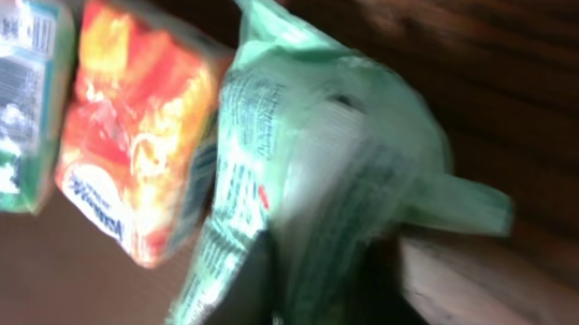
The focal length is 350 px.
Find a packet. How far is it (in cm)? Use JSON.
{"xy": [134, 176], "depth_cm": 10.2}
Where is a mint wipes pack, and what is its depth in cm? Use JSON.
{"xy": [19, 3], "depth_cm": 9.5}
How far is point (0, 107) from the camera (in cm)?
10.3
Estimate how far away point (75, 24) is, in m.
0.103
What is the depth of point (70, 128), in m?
0.112
